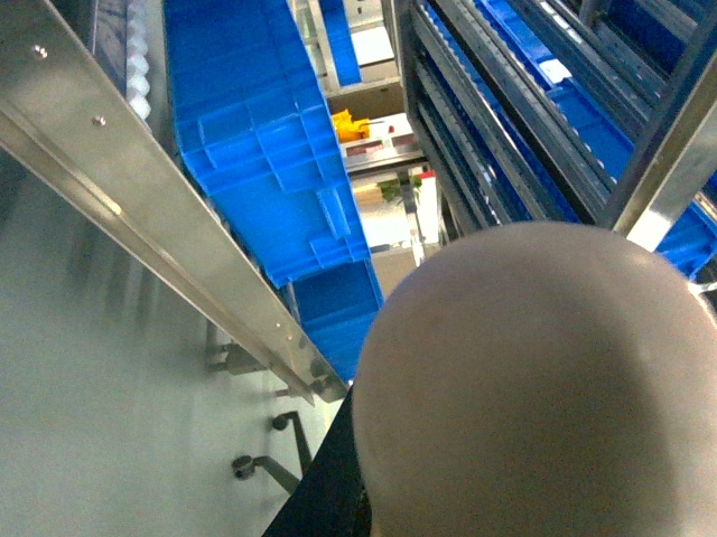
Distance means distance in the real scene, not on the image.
the point at (45, 161) distance from the point at (435, 510): 16.3 in
which farther the point at (667, 111) vs the point at (575, 64): The point at (575, 64)
spatial distance the point at (392, 387) to the point at (667, 111): 20.3 in
3D dist the point at (575, 64) to the point at (258, 339): 23.6 in
distance camera to the point at (392, 387): 3.0 in
